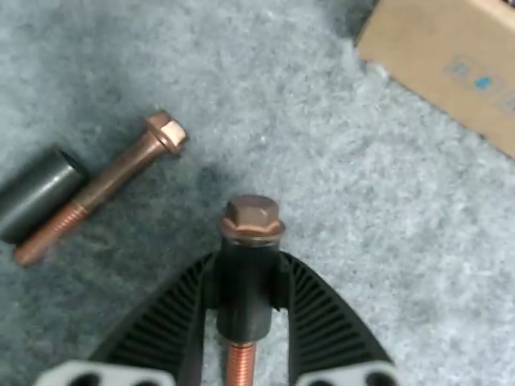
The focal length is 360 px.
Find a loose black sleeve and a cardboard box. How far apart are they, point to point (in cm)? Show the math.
Loose black sleeve: at (36, 194), depth ≈ 12.0 cm
Cardboard box: at (451, 60), depth ≈ 12.4 cm
Difference in the image plane ≈ 14.6 cm
Depth difference = 12.4 - 12.0 = 0.4 cm
Straight-line distance = √(difference in the image plane² + depth difference²) = √(14.6² + 0.4²) = 14.6 cm
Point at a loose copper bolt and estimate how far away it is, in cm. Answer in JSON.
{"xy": [100, 187], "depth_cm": 12.5}
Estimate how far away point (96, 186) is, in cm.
12.5
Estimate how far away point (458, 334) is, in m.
0.134
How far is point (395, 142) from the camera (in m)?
0.146
